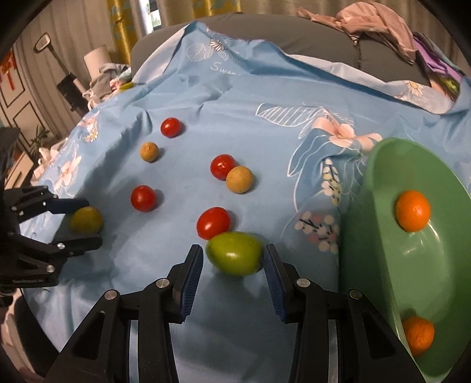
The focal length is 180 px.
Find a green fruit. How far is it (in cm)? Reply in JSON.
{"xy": [236, 253], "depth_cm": 11.6}
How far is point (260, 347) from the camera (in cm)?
8.4
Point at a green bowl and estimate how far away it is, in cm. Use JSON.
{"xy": [373, 266], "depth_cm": 6.0}
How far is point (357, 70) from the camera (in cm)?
29.1
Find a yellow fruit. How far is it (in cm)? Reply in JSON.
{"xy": [239, 180], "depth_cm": 16.6}
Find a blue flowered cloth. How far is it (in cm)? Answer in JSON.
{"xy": [305, 127], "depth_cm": 21.0}
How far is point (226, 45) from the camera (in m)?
0.336
